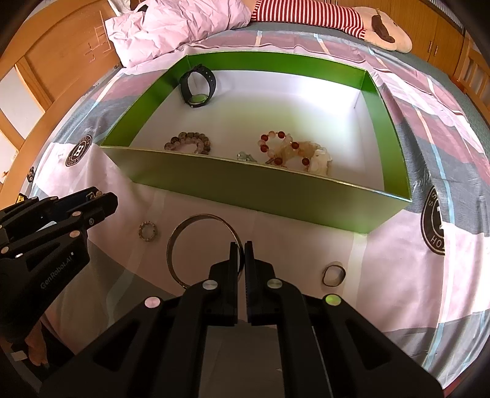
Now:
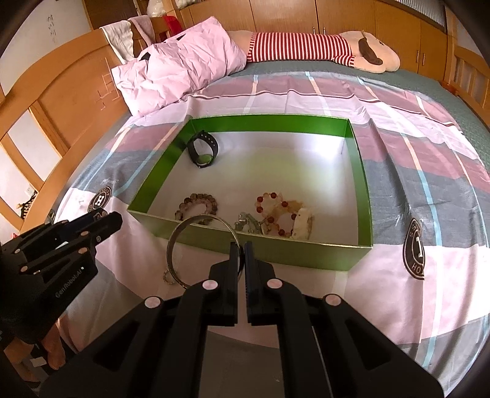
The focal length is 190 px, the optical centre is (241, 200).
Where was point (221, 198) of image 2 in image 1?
[216, 138]
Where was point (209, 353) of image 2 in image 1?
hidden
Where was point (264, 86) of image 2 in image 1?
[269, 40]
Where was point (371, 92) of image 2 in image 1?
[382, 63]
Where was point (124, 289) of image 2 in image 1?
[95, 250]
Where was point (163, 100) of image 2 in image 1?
[157, 50]
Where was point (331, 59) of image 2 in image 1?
[340, 28]
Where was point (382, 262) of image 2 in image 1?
[402, 229]
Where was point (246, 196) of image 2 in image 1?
[247, 135]
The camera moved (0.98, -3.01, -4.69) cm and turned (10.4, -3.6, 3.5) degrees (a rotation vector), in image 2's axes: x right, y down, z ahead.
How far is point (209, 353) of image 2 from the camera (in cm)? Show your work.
Same point in image 1: hidden, so can't triangulate
Depth by eye ≈ 15.5 cm
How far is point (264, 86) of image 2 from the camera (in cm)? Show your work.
Same point in image 1: (269, 40)
Lens distortion: too large to triangulate
Depth by eye ≈ 52.2 cm
